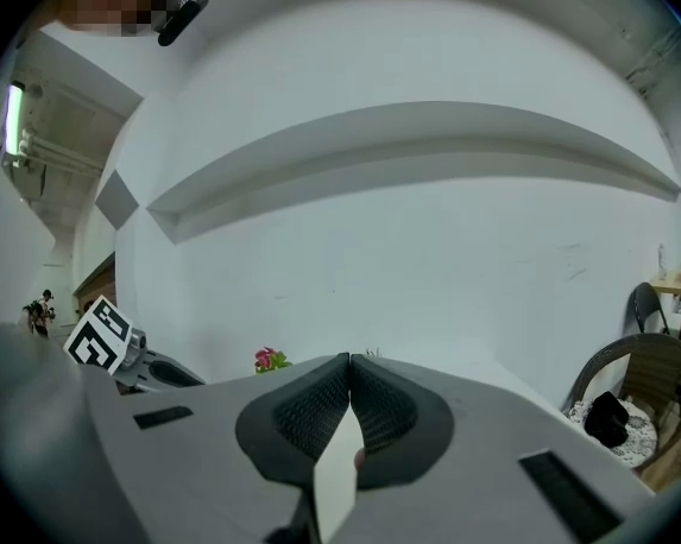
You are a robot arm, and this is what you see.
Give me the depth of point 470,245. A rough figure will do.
45 cm
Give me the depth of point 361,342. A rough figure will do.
51 cm
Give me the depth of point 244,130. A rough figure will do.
43 cm
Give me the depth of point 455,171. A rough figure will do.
46 cm
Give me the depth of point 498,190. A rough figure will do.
43 cm
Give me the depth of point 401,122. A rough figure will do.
40 cm
